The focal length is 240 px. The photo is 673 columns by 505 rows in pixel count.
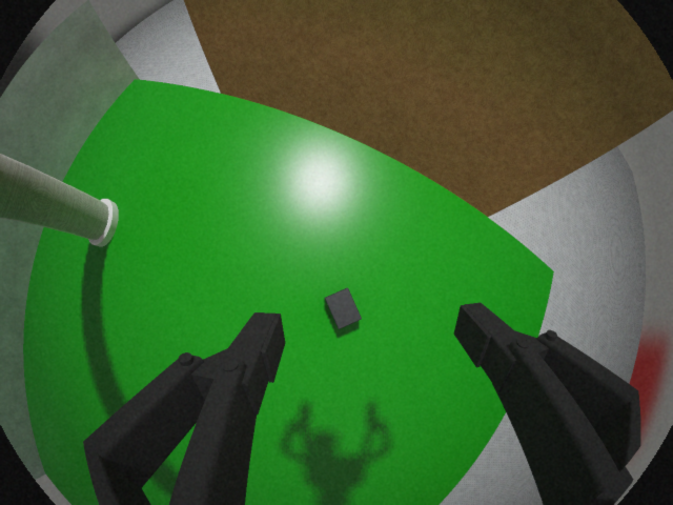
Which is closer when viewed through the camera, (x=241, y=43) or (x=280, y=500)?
(x=280, y=500)

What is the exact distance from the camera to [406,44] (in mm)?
339

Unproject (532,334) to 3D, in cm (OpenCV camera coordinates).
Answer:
(36.5, 15.2, 31.2)

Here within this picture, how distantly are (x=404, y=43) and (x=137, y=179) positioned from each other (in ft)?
1.95

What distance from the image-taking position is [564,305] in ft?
3.39

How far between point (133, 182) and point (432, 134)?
716mm

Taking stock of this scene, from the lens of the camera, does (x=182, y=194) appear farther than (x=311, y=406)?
Yes

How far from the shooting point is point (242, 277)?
0.977 ft

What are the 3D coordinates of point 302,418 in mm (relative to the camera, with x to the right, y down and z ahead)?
(-48, 230, 269)

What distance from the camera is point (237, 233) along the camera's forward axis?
30.7 centimetres

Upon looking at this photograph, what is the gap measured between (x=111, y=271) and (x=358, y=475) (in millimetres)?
535

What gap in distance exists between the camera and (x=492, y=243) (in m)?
0.33

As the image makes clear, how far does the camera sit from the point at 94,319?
0.26m

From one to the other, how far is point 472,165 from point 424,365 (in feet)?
1.86

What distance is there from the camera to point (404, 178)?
340 millimetres

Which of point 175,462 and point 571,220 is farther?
point 571,220

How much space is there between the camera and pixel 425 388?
0.941 ft

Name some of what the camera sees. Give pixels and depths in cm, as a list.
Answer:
- block [343,308]: 27.4 cm
